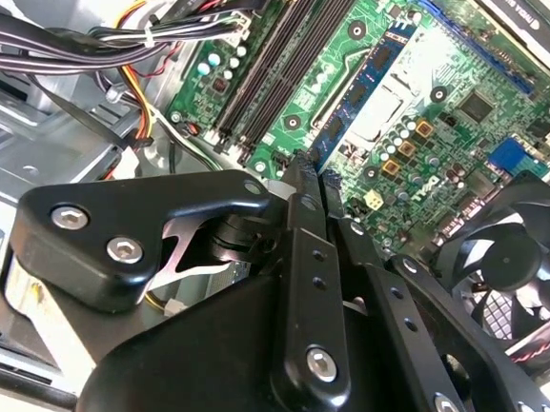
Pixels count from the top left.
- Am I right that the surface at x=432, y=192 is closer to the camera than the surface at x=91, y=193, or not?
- nope
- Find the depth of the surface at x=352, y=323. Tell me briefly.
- Close to 8.6 cm.
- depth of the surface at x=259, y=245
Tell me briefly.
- Depth: 11.2 cm.
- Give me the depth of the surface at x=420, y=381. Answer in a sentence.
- It's about 6.8 cm away.
